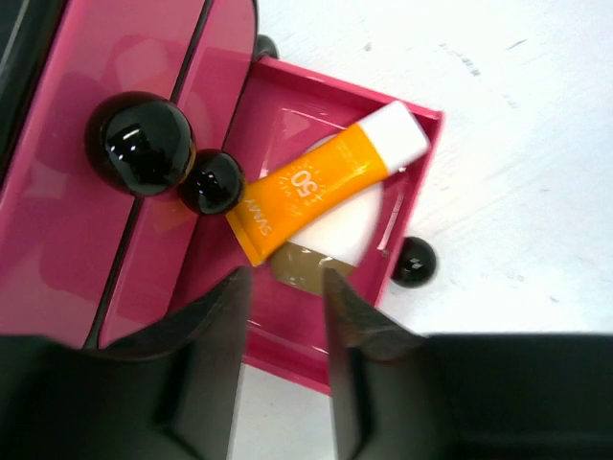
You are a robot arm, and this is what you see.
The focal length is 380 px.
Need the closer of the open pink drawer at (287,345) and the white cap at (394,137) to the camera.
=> the white cap
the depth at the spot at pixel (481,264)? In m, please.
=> 0.237 m
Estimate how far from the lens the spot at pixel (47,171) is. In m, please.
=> 0.096 m
